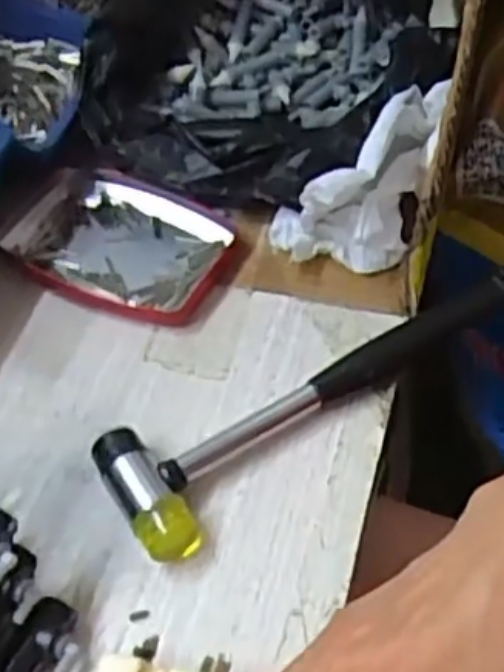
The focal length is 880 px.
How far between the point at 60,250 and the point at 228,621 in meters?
0.234

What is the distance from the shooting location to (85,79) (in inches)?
20.24

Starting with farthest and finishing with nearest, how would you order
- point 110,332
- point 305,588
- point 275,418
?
1. point 110,332
2. point 275,418
3. point 305,588

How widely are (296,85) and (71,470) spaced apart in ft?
0.952

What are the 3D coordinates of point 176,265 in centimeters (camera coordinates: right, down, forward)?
(-4.1, -3.9, 49.2)

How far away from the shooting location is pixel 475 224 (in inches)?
23.19

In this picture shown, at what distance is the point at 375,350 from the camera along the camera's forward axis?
447mm

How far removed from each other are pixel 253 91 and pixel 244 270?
0.141 m

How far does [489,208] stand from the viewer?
0.587 meters

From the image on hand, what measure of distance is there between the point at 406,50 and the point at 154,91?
163mm

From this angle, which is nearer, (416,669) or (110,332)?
(416,669)

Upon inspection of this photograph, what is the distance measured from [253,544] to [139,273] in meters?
0.171

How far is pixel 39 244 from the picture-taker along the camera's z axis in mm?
513

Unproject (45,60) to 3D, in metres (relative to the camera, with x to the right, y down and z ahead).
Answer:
(-0.129, -0.175, 0.572)

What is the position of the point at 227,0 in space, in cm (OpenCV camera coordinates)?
(-1.6, -22.7, 59.3)

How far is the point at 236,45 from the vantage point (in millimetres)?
577

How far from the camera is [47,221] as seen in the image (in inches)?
20.61

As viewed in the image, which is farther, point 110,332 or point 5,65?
point 5,65

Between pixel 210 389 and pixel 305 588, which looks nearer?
pixel 305 588

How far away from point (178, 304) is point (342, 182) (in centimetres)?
11.1

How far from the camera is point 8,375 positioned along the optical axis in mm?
466

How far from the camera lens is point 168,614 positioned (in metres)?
0.379

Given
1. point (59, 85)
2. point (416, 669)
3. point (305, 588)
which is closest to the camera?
point (416, 669)
